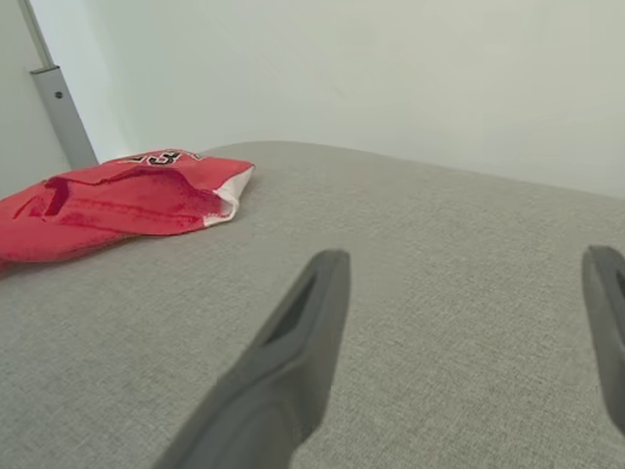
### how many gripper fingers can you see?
Two

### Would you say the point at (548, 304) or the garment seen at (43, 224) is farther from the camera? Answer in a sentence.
The garment seen at (43, 224) is the farther one.

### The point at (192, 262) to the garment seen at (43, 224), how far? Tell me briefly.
About 0.112 meters.

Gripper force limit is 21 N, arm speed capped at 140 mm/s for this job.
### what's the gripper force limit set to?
The gripper force limit is 21 N.

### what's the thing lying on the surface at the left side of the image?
It's a crumpled red piece of fabric with some white on it, probably a garment.

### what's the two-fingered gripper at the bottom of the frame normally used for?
It's used for grasping and holding objects.

